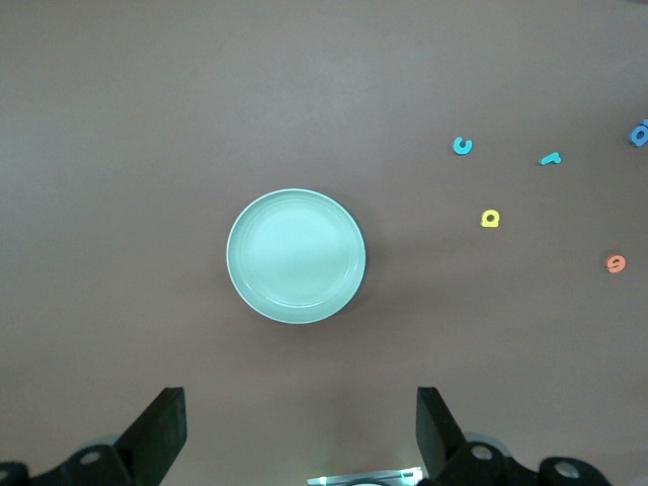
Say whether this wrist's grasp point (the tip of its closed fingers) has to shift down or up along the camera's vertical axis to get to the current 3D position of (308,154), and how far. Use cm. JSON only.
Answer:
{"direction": "up", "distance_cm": 19.3}

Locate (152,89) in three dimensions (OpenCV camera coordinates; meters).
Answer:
(-0.242, -0.219, 0.539)

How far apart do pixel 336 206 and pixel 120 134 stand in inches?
12.73

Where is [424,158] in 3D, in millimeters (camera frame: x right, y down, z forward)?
(137, -125, 549)

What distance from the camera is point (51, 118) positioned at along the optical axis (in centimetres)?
55.1

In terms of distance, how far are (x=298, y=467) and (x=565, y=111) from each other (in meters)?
0.685

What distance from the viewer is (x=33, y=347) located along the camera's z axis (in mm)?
628

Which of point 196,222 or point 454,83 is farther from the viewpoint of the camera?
point 196,222

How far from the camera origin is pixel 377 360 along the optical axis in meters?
0.616

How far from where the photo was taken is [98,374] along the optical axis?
0.634 metres

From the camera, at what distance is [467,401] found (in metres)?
0.627

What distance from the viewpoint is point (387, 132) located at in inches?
21.38

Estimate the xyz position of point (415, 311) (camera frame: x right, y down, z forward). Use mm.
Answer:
(135, 97, 597)

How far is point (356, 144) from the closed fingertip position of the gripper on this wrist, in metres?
0.439

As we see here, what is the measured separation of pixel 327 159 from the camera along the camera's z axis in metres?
0.554

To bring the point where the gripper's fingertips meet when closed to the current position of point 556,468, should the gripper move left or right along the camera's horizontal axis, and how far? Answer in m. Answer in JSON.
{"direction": "right", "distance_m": 0.067}

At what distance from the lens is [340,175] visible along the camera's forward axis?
1.830 feet

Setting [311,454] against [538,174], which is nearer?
[538,174]

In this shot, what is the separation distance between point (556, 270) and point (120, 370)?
0.696 meters

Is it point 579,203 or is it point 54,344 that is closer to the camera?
point 579,203

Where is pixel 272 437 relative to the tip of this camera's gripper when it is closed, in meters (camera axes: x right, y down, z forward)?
(-0.080, 0.255, 0.486)

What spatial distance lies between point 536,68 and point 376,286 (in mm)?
369

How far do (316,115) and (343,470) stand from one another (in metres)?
0.573

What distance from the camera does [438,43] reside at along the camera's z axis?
517mm

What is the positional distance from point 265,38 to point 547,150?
0.415 m
